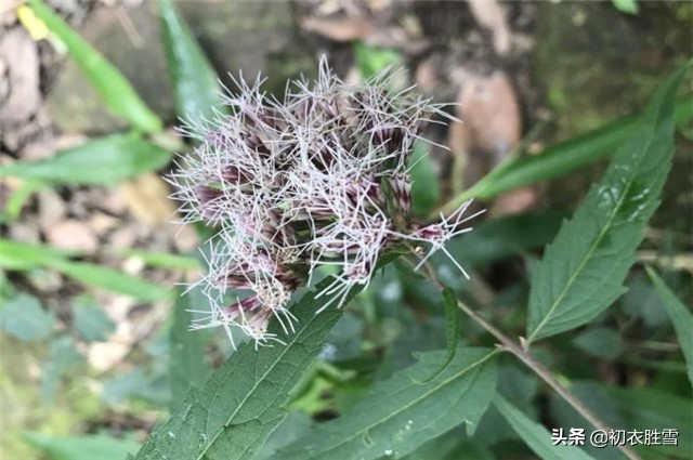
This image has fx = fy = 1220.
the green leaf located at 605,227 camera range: 24.3 centimeters
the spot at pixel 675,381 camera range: 32.0 centimeters
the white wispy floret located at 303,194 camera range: 20.8 centimeters
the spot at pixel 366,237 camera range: 20.7 centimeters
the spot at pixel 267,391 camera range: 21.6 centimeters
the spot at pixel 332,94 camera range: 22.3 centimeters
